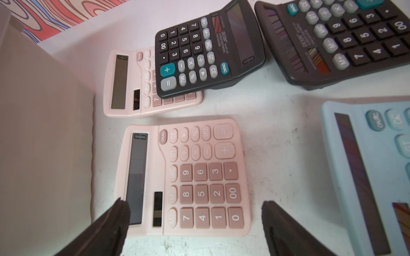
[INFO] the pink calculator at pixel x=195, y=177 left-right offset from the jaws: left by 0.005 meters
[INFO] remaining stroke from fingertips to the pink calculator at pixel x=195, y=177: 0.067 meters
